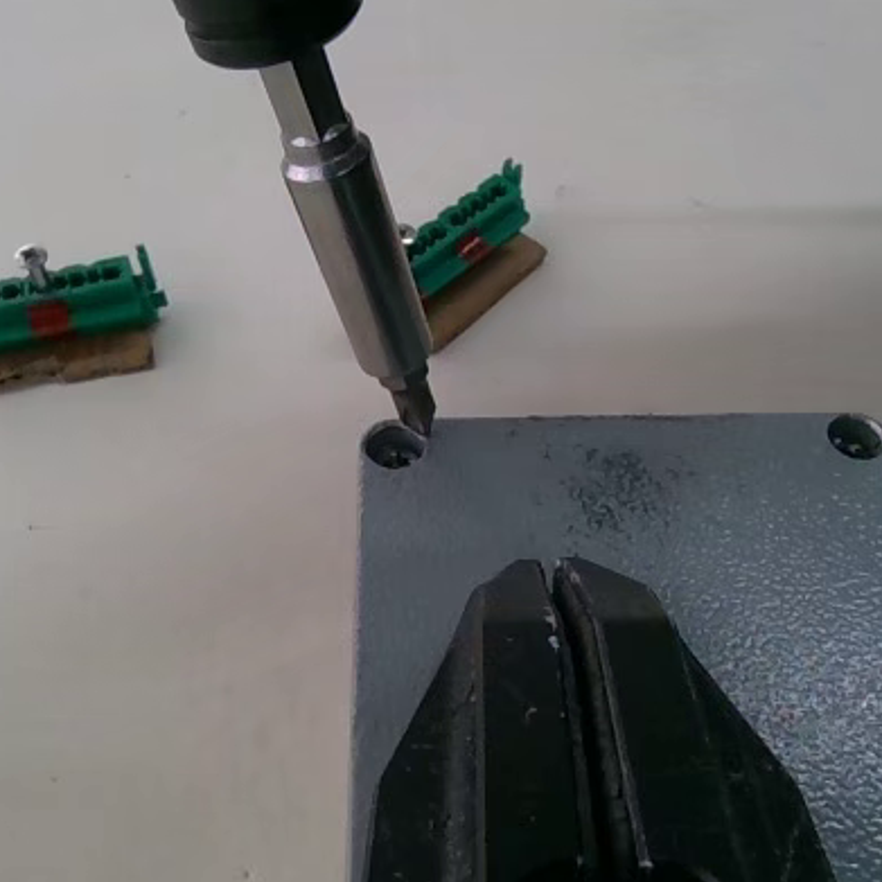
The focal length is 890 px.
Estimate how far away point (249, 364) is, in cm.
20.1
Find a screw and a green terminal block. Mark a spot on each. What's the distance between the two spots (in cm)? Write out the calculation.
Screw: at (30, 256), depth ≈ 18.3 cm
Green terminal block: at (488, 217), depth ≈ 20.3 cm
Gap across the image ≈ 9.7 cm
Depth gap = 20.3 - 18.3 = 2.0 cm
Total distance = √(gap across the image² + depth gap²) = √(9.7² + 2.0²) = 9.9 cm
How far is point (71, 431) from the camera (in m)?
0.189
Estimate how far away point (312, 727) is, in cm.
15.2
